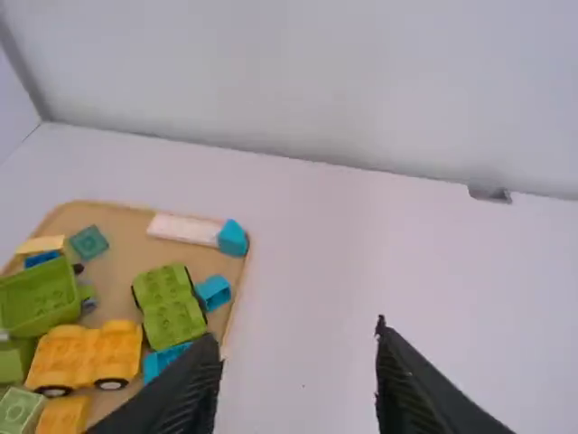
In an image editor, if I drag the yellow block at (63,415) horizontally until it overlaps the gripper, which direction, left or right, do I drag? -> Right
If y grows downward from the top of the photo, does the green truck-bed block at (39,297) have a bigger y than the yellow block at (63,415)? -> No
